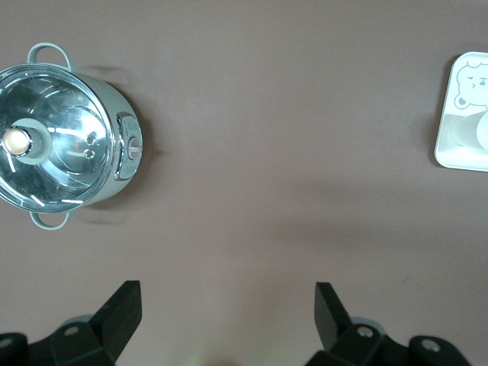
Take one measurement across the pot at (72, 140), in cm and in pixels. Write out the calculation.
Physical size ≈ 25.8 cm
Edge pixels: (7, 200), (100, 81)
Size in pixels = √((100 - 7)² + (200 - 81)²) = 151 px
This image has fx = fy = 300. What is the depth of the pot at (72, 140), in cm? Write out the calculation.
Distance = focal length × physical size / size in pixels = 300 × 25.8 / 151 = 51.3 cm
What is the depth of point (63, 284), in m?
0.66
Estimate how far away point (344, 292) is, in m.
0.65
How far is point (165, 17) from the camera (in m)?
0.57
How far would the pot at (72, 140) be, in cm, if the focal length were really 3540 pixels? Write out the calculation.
Distance = focal length × physical size / size in pixels = 3540 × 25.8 / 151 = 604.8 cm
